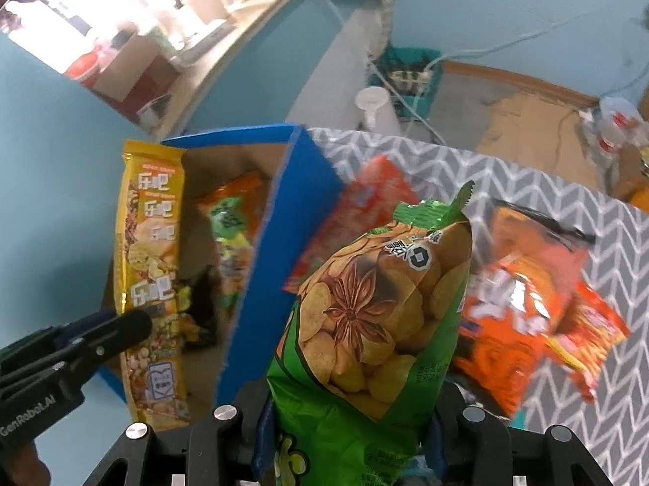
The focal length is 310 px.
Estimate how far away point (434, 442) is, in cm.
7.5
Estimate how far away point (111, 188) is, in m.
0.403
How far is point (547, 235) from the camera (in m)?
0.186
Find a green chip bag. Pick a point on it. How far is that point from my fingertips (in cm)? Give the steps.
Where the fingertips would meet: at (350, 364), depth ~ 12.9 cm
Green chip bag: at (362, 336), depth ~ 7.4 cm
Forward = object depth - fingertip depth = 7.4 - 12.9 = -5.5 cm
Right of the fingertips ~ 0.2 cm
Down from the fingertips ~ -2.3 cm
Straight-line distance = sqrt(forward**2 + right**2 + down**2) = sqrt((-5.5)**2 + 0.2**2 + (-2.3)**2) = 6.0 cm
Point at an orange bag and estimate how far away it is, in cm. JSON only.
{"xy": [515, 316], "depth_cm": 18.9}
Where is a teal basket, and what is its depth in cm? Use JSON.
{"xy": [411, 78], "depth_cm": 106.4}
